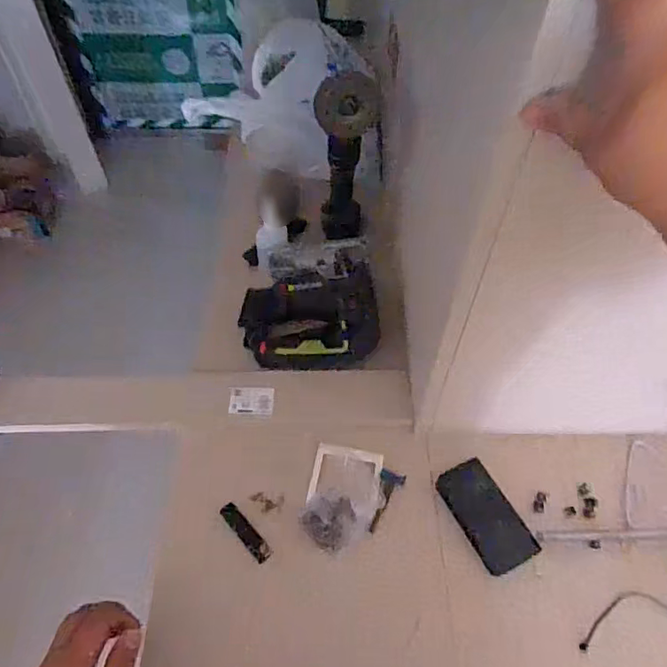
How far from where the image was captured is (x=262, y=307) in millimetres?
804

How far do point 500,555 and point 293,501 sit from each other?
259mm

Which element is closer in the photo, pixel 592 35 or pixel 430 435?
pixel 592 35

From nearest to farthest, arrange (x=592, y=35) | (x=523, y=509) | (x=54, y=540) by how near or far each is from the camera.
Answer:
(x=592, y=35), (x=54, y=540), (x=523, y=509)

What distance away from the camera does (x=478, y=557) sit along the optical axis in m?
0.654

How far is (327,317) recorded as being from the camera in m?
0.806

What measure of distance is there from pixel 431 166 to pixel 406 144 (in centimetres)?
6.9

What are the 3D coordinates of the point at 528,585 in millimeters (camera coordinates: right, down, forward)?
(227, 293, 640)

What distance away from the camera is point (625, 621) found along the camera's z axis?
626mm

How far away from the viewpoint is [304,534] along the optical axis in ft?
2.198

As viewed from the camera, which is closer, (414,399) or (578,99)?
(578,99)

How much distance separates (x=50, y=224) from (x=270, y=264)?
33.2 centimetres

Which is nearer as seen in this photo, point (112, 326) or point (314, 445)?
point (314, 445)

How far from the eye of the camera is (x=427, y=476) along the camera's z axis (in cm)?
70.9

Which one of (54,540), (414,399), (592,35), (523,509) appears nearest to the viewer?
(592,35)

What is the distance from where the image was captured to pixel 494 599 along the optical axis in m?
0.633

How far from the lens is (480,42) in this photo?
2.797 feet

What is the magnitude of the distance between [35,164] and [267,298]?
1.164 ft

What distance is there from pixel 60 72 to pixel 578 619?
3.046 feet

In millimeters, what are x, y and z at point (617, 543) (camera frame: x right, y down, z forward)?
(347, 256, 672)

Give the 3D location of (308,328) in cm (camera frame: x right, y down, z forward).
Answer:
(-3.7, -0.8, 79.6)

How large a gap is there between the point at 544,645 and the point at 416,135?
0.825 meters

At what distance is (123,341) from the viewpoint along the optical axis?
0.850 m
